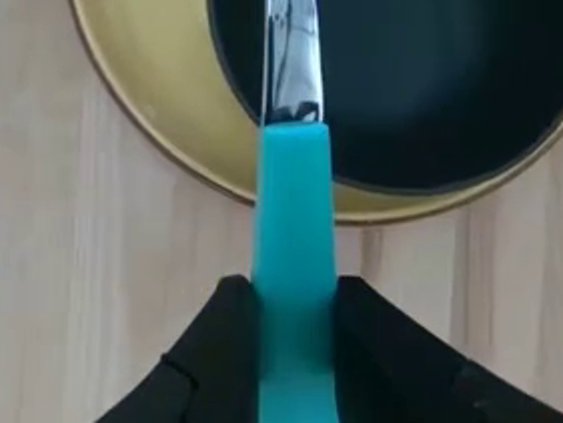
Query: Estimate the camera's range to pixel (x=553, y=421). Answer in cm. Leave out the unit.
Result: 6.4
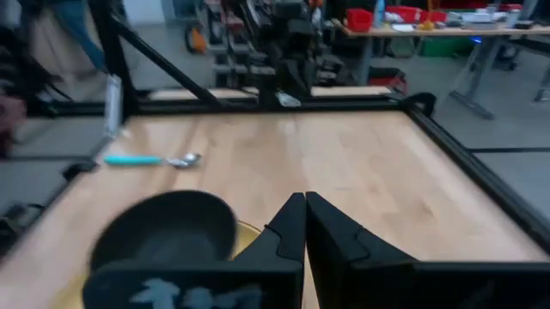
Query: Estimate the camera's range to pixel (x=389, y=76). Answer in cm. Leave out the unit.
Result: 288.6
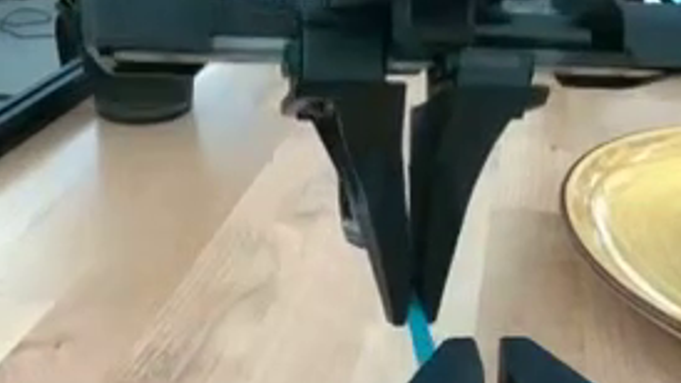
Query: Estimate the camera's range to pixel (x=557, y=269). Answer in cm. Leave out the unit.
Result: 39.3
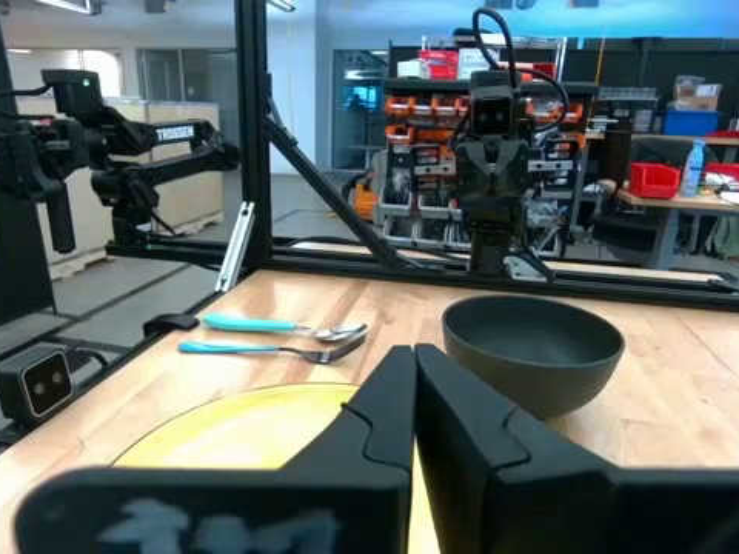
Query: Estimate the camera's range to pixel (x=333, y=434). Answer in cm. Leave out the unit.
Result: 6.6
